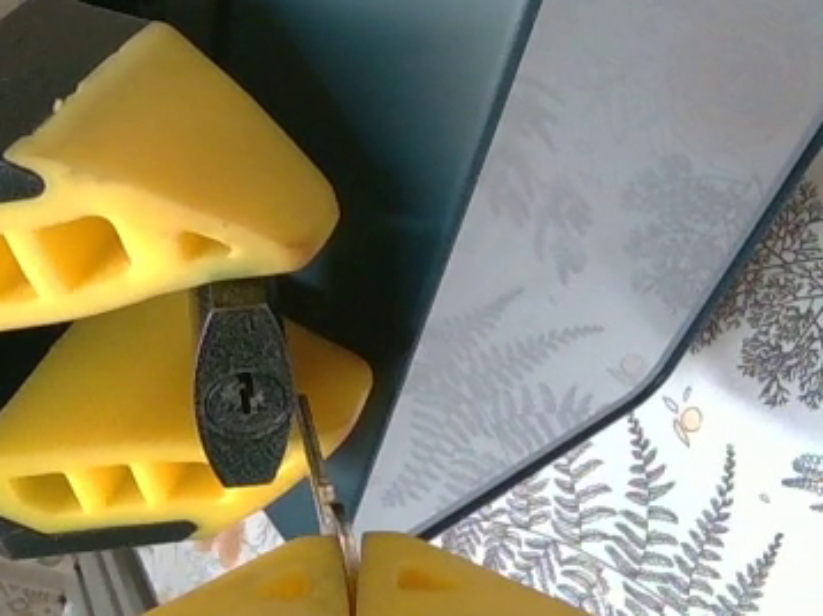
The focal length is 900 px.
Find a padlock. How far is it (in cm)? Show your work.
Pixel: (244, 396)
Edge pixels: (194, 385), (293, 385)
Size in the image = 293 - 194 = 99 px
Real size ≈ 1.3 cm
Depth = focal length · real size / size in the image = 900 · 1.3 / 99 = 11.8 cm
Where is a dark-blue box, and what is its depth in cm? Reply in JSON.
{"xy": [516, 33], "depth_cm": 10.3}
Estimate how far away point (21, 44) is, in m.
0.130
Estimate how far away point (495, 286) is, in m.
0.139
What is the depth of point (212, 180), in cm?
11.2
